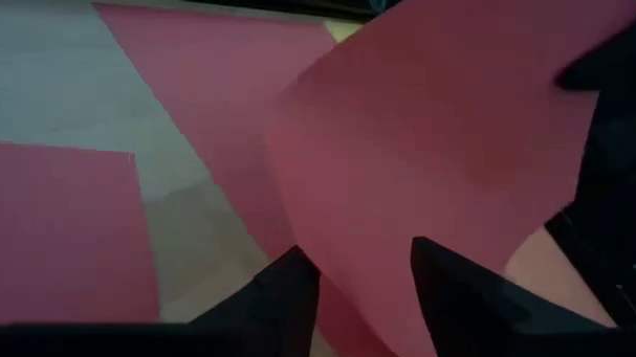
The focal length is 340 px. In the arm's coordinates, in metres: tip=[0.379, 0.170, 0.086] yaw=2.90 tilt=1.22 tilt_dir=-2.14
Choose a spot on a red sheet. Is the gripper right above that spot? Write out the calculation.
Red sheet: at (75, 276)
Going straight down, the gripper lands at: (242, 323)
Offset right in the image ≈ -0.067 m
Offset up in the image ≈ 0.000 m
Image right, in the arm's axes = (cos(yaw), sin(yaw)) = (cos(2.90), sin(2.90)) = (-0.971, 0.239)
Image up, in the arm's axes = (-sin(yaw), cos(yaw)) = (-0.239, -0.971)
Move = offset right × image right + offset up × image up = -0.067 × (-0.971, 0.239) + 0.000 × (-0.239, -0.971) = (0.065, -0.016) m
Goal = tip + move = (0.379, 0.170) + (0.065, -0.016) = (0.444, 0.154) m
Distance to move = √(0.065² + (-0.016)²) = 0.067 m
Lined up (within 0.02 m)? 0.067 ≥ 0.02, so no
